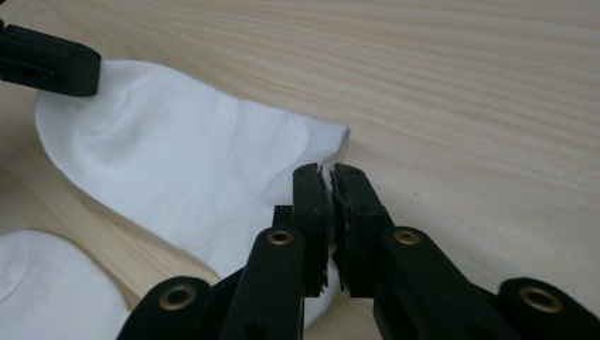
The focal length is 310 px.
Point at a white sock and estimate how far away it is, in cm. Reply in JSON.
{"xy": [184, 153], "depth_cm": 16.4}
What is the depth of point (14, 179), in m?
0.207
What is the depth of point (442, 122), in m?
0.154
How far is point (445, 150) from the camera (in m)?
0.147
